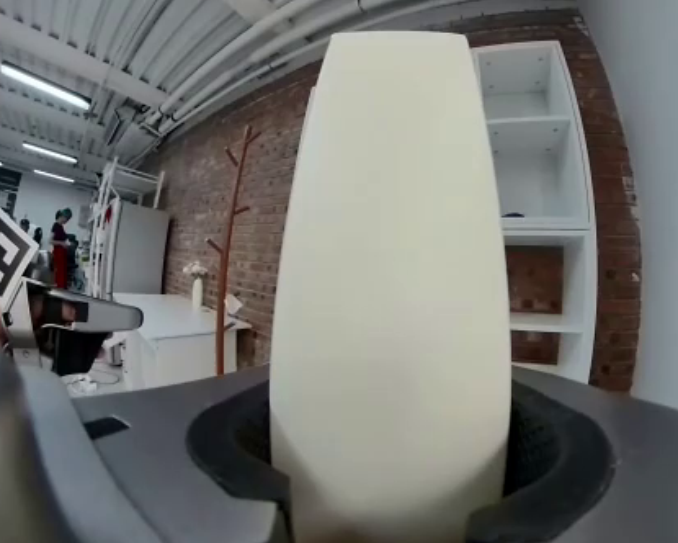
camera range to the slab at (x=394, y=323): 0.07 m
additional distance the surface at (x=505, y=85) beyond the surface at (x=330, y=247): 0.56 m
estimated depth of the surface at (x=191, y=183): 2.25 m
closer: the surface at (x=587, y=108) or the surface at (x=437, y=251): The surface at (x=437, y=251)
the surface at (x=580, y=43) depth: 0.49 m
